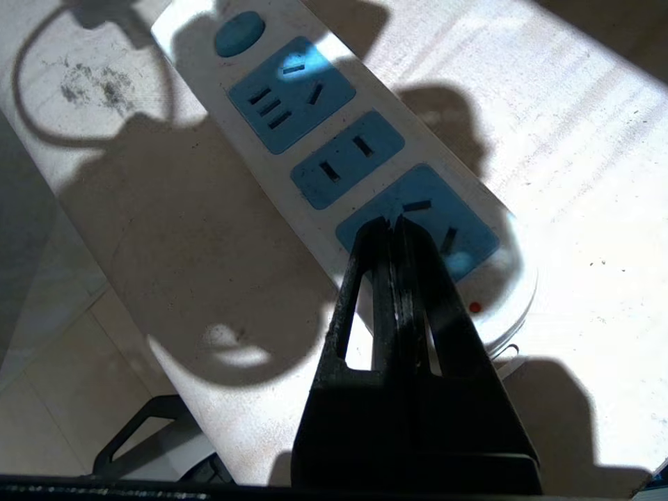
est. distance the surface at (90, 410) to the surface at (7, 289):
37.8 centimetres
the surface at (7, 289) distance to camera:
110.3 centimetres
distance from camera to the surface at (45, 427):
103.4 centimetres
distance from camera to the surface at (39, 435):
103.5 centimetres
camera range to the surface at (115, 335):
102.2 centimetres
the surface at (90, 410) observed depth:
100.9 centimetres
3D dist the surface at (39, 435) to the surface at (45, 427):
2.5 centimetres
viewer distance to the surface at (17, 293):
109.4 centimetres
